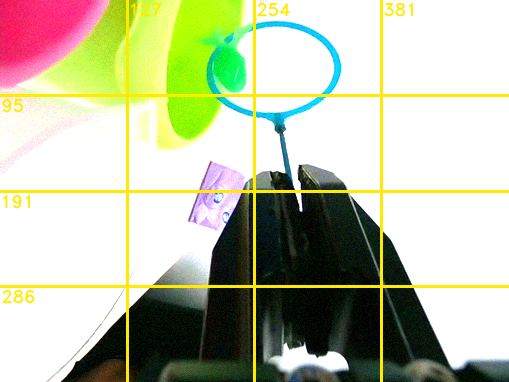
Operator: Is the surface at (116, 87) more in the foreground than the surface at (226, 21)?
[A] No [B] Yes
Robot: B
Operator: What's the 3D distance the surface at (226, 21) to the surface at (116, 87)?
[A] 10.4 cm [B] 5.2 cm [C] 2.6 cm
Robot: A
